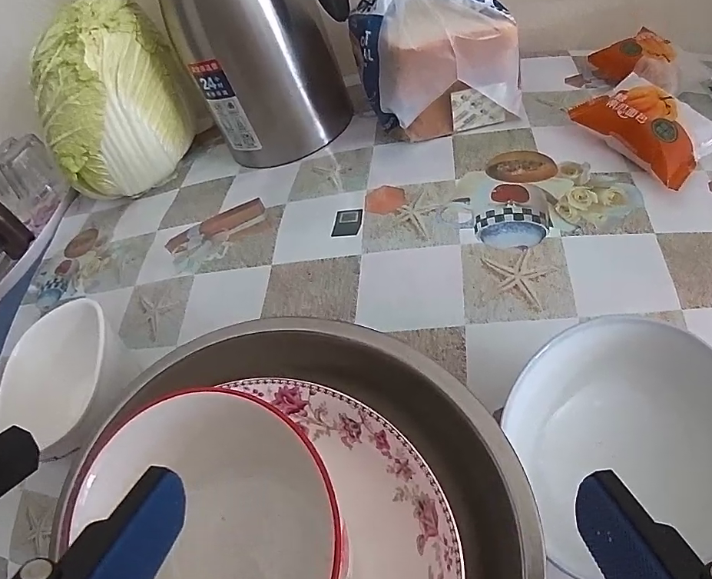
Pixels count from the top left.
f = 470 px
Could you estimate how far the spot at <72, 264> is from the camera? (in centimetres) 42.7 cm
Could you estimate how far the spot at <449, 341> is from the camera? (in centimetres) 26.1 cm
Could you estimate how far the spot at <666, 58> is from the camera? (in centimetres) 32.0 cm
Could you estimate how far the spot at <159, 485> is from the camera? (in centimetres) 9.5 cm
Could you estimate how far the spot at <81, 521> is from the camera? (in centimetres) 14.9 cm
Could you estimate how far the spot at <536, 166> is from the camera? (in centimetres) 32.5 cm
